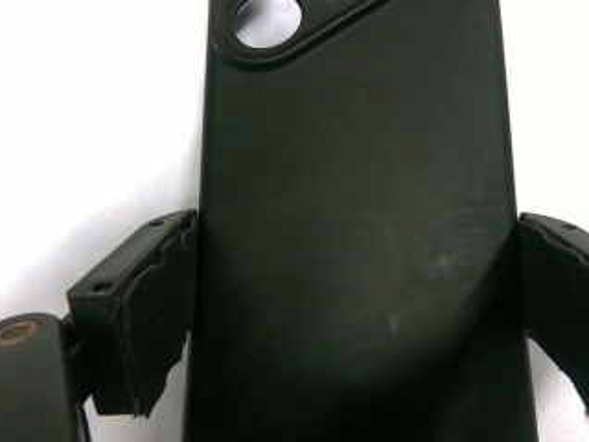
Q1. In three-dimensional space, how far apart are the spot at pixel (140, 341) and the spot at pixel (392, 139)?
A: 13.2 centimeters
B: 1.5 centimeters
C: 3.1 centimeters
D: 6.4 centimeters
A1. D: 6.4 centimeters

Q2. Please compute the straight-line distance between the spot at pixel (507, 223) and the spot at pixel (332, 275).
A: 3.9 centimeters
B: 7.9 centimeters
A2. A: 3.9 centimeters

Q3. What is the depth value of the spot at pixel (293, 83)?
A: 4.7 centimeters
B: 9.2 centimeters
A3. B: 9.2 centimeters

Q4. What distance is the spot at pixel (140, 341) from the camera at?
A: 6.7 centimeters
B: 18.8 centimeters
C: 9.4 centimeters
D: 13.3 centimeters
A4. A: 6.7 centimeters

